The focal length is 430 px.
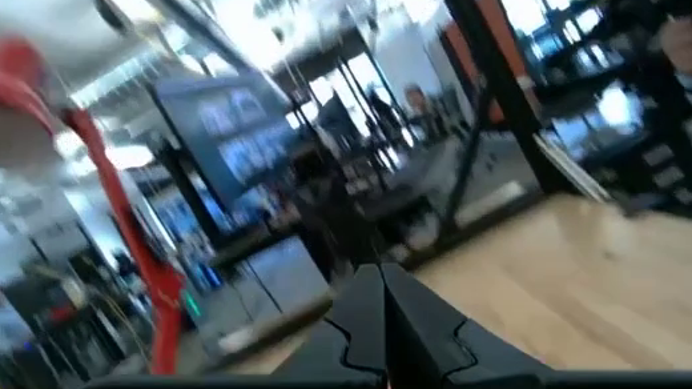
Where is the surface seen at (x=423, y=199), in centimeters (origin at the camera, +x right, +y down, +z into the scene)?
(19.4, 1.2, 108.4)

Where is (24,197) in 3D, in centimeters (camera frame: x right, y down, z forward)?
(-325.6, 3.4, 424.3)

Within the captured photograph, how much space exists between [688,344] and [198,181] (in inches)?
48.43

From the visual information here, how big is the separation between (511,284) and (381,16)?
4.67 meters

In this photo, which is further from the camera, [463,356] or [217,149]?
[217,149]

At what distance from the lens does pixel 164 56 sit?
4132mm

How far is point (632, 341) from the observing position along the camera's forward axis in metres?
0.36

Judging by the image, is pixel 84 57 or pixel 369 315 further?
pixel 84 57

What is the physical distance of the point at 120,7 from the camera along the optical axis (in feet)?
11.43

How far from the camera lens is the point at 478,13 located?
71.9 cm

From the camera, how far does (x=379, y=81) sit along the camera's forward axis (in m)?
4.77

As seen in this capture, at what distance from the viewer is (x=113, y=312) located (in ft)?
13.21

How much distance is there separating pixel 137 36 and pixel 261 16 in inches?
48.87

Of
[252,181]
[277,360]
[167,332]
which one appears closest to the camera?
[167,332]

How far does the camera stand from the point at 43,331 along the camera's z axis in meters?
3.87

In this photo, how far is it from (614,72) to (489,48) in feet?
0.73

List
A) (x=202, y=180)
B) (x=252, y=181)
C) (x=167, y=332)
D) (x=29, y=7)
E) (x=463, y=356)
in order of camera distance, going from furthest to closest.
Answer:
1. (x=29, y=7)
2. (x=252, y=181)
3. (x=202, y=180)
4. (x=167, y=332)
5. (x=463, y=356)

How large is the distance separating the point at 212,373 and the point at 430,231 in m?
0.49

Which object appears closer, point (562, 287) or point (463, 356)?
point (463, 356)

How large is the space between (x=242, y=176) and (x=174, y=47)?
11.016 feet

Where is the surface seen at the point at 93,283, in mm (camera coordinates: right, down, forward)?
(-2444, 857, 4070)

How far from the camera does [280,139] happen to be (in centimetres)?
167.7

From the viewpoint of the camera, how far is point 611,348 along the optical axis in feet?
1.20
